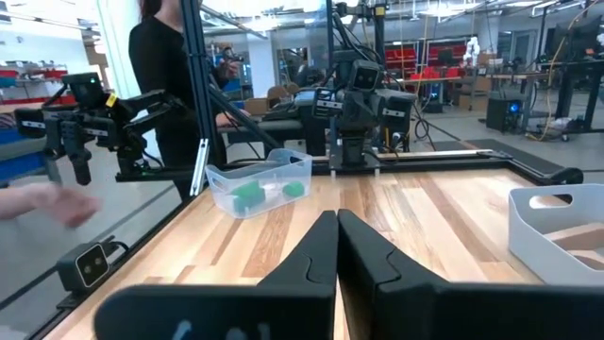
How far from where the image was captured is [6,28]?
3.570m

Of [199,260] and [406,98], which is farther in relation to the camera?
[406,98]

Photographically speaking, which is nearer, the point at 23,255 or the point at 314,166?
the point at 314,166

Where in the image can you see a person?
(175, 76)

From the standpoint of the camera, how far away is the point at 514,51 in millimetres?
4333

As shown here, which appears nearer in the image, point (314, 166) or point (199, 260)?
point (199, 260)

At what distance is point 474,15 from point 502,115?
149.1 cm

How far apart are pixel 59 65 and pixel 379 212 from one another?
5083mm

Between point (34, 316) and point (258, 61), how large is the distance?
372.8cm

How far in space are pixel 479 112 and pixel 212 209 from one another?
5.304 m

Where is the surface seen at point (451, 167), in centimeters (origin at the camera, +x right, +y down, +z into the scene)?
(35.6, -0.8, 74.2)

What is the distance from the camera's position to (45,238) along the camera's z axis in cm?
231.5

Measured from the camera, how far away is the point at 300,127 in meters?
1.158

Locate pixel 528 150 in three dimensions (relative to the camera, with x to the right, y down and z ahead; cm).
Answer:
(261.0, -23.6, 353.7)

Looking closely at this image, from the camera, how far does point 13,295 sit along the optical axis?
1698mm

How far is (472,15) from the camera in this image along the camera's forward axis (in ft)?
14.244

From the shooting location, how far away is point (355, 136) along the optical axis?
0.748 m

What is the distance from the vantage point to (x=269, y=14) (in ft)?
13.786
